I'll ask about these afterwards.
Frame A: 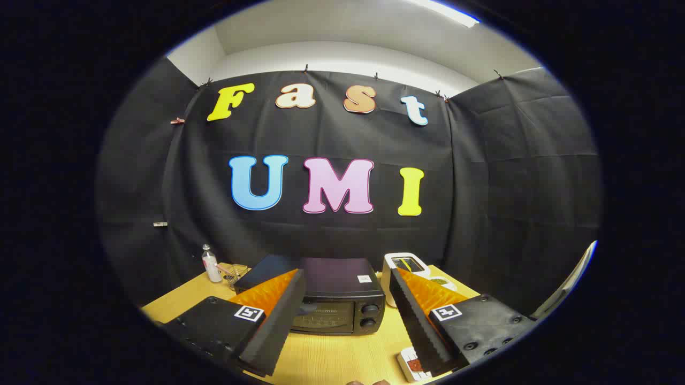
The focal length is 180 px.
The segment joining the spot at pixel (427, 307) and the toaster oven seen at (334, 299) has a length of 27.3 cm.
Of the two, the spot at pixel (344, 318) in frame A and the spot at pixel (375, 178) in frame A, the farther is the spot at pixel (375, 178) in frame A.
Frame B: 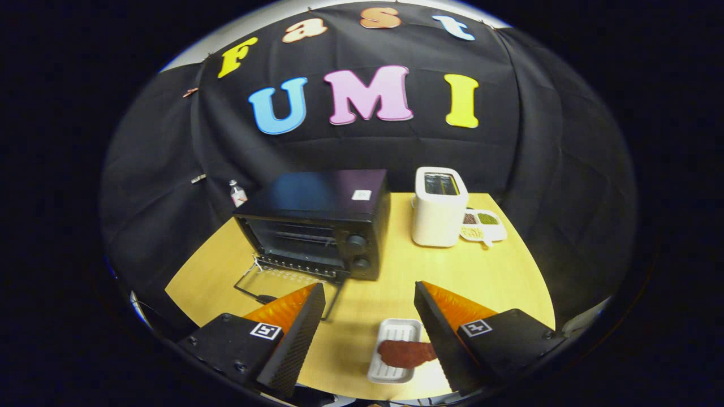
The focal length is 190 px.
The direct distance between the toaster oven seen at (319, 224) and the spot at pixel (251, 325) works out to 24.4 cm.
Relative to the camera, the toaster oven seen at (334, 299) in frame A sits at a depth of 28.9 cm.
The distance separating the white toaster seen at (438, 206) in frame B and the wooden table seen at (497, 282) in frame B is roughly 24.8 cm.
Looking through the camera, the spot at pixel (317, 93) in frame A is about 88.5 cm away.
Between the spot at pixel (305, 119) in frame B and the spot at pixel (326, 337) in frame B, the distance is 91.4 cm.
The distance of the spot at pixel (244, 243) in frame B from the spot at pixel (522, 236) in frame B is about 131.9 cm.
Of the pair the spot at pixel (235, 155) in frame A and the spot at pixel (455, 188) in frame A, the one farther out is the spot at pixel (455, 188) in frame A.
